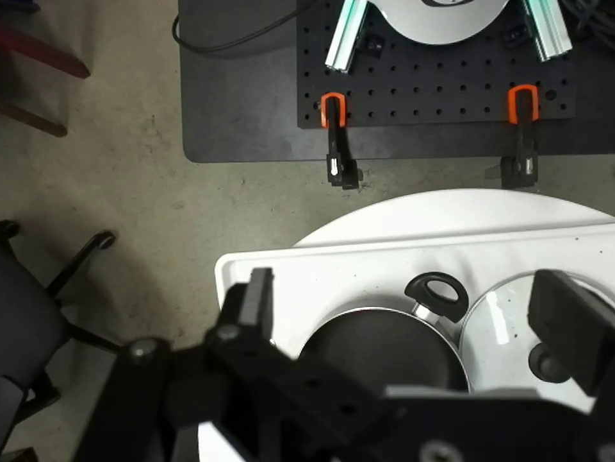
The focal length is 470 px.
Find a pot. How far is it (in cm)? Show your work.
Pixel: (385, 349)
Edge pixels: (311, 335), (458, 331)
Apparent size = √((458 - 311)² + (335 - 331)²) = 147 px
Actual size ≈ 22.9 cm
Distance from the camera = focal length × actual size / apparent size = 470 × 22.9 / 147 = 73.2 cm
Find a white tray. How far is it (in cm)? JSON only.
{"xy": [343, 273], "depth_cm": 76.2}
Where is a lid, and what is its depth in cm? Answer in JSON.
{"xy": [496, 353], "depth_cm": 72.1}
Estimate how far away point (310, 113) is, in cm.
60.4
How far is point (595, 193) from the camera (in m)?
1.45
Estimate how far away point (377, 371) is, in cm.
77.1
